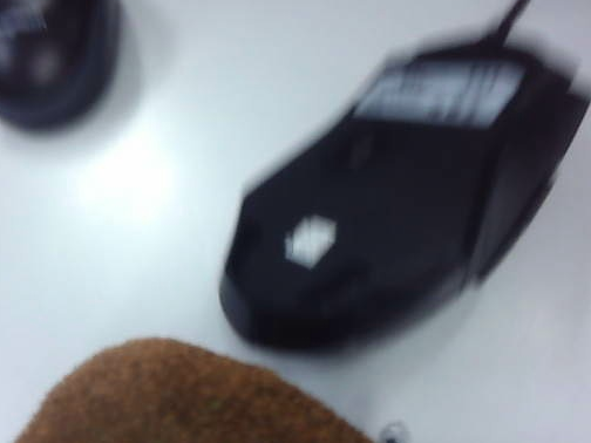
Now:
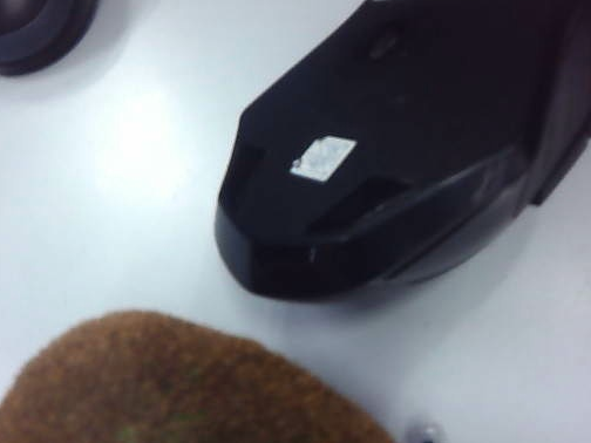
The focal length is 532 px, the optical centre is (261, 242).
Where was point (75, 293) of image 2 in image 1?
[90, 334]
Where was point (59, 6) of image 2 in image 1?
[82, 77]
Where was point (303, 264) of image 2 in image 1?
[293, 328]
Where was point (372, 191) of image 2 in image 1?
[348, 277]
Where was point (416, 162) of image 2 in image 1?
[382, 257]
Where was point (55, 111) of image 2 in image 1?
[72, 168]
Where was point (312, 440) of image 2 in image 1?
on the gripper
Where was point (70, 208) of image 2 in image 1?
[86, 257]
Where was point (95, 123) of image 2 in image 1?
[109, 182]
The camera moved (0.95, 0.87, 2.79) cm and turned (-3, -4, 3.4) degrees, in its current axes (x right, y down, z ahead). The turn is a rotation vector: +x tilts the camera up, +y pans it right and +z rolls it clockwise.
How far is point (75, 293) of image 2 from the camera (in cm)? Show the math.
Same point in image 1: (90, 334)
Lens distortion: small
With the camera's turn undone = (90, 334) rotated by (3, 4, -3.4) degrees = (136, 313)
Parallax in x = 136 - 75 = 61 px
Pixels from centre = 136 - 261 = -125 px
Depth = (focal length × move right - pixels from centre × move ahead) / parallax = (532 × 0.95 - (-125) × 2.79) / 61 = (505.4 - (-348.75)) / 61 = 854.15 / 61 = 14.0 cm
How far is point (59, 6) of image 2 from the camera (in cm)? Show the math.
Same point in image 1: (82, 77)
Lens distortion: small
With the camera's turn undone = (82, 77) rotated by (3, 4, -3.4) degrees = (110, 60)
Parallax in y = 60 - 6 = 54 px
Pixels from centre = 60 - 242 = -182 px
Depth = (focal length × move down - pixels from centre × move ahead) / parallax = (532 × 0.87 - (-182) × 2.79) / 54 = (462.84 - (-507.78)) / 54 = 970.62 / 54 = 18.0 cm
